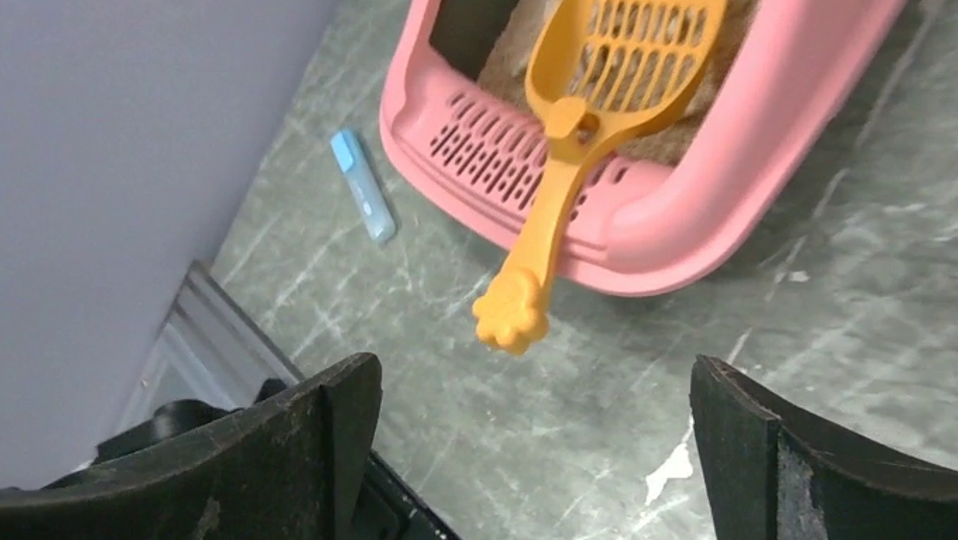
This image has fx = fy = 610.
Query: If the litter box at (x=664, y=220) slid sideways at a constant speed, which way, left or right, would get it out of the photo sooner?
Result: right
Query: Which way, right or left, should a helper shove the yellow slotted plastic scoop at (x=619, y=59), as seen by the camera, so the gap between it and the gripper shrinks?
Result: left
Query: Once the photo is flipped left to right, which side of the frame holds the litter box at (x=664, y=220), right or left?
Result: left
